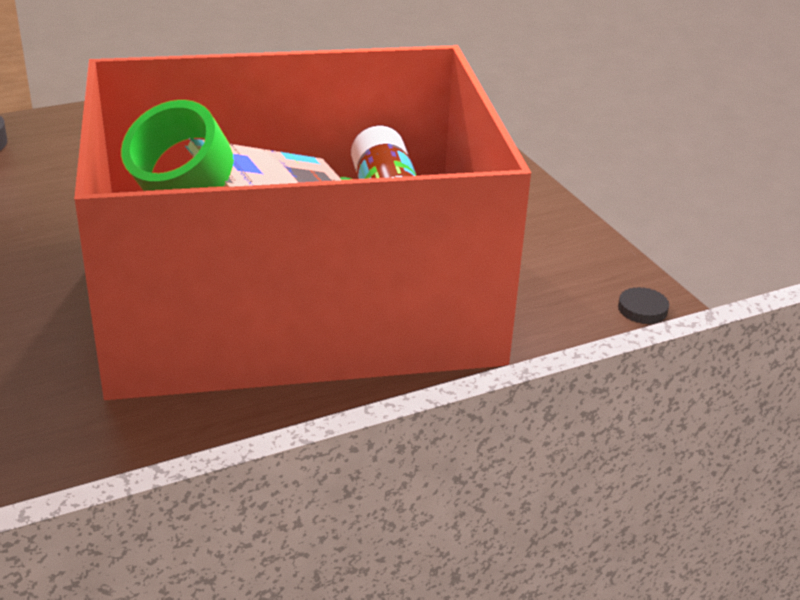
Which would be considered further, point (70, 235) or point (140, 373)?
point (70, 235)

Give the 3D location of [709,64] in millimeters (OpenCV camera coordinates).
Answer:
(1149, -874, 4200)

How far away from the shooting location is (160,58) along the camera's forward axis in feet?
3.95

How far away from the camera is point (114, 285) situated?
1.01 meters

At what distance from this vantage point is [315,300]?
3.472 feet

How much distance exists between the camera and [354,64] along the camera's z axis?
4.091 ft

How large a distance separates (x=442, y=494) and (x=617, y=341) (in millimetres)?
172

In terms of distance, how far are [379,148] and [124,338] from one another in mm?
356

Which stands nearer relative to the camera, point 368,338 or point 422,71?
point 368,338

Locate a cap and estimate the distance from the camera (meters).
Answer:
(643, 305), 1.222 meters

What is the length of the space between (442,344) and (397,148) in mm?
243

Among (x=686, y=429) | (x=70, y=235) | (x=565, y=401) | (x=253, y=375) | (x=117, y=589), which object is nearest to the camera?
(x=117, y=589)

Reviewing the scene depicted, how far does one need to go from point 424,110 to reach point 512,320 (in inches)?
12.15

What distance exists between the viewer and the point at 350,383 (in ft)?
3.65

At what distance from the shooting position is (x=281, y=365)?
1094mm

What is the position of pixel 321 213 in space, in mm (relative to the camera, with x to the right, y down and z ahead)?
(-70, -77, 1006)

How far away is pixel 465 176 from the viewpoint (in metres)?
1.01

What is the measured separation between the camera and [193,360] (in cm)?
107.2
